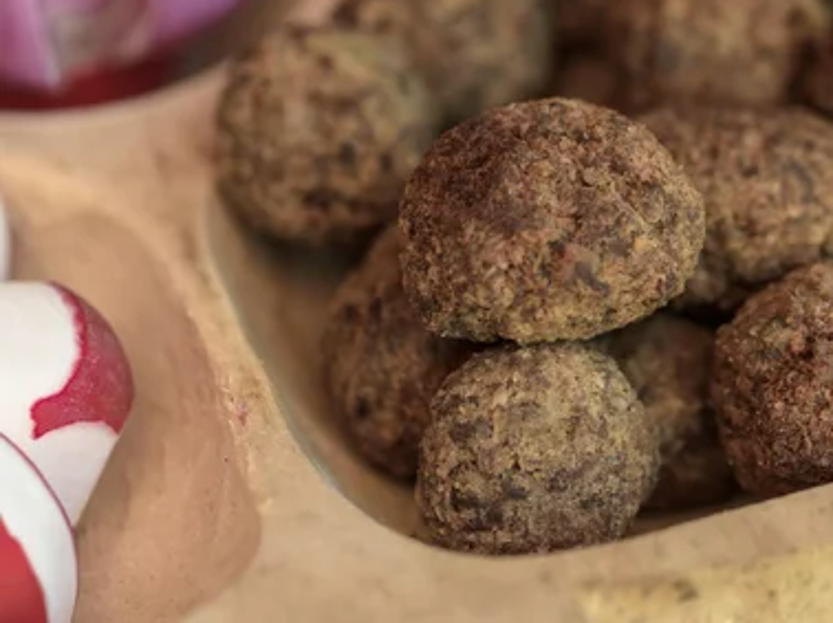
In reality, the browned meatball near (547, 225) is 1.5 inches wide.
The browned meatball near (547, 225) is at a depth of 11.5 inches.
